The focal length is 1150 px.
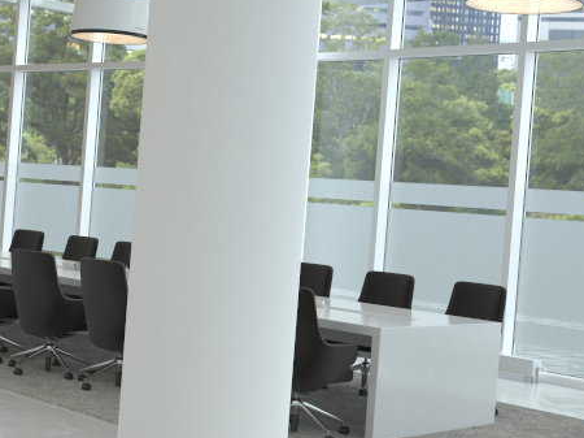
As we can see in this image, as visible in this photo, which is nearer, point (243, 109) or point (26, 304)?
point (243, 109)

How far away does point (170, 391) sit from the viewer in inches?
164

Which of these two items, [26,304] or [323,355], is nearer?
[323,355]

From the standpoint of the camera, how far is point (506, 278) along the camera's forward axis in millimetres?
11438

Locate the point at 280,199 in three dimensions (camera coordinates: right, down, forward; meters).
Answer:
(-0.04, -0.07, 4.25)

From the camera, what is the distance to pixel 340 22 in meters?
13.1

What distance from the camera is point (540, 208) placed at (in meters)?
11.4

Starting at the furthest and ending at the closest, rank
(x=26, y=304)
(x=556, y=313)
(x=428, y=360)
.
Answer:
(x=556, y=313) → (x=26, y=304) → (x=428, y=360)

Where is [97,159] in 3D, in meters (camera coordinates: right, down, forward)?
(-2.63, -0.81, 15.48)

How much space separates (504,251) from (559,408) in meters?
2.22

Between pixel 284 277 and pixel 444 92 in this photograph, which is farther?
pixel 444 92

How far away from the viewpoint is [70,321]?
872cm

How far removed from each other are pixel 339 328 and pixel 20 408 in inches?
84.9

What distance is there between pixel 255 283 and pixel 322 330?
4.36m

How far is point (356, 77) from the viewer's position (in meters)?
12.9

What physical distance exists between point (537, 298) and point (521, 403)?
192cm

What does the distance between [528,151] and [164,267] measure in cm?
788

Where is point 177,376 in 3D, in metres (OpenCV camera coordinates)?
(-0.42, 0.57, 4.16)

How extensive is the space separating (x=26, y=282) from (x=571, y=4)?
4570mm

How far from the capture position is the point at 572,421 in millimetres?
8951

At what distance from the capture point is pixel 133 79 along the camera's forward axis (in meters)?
15.1

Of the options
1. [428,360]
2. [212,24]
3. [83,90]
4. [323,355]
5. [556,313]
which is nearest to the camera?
[212,24]

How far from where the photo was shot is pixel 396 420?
24.8ft
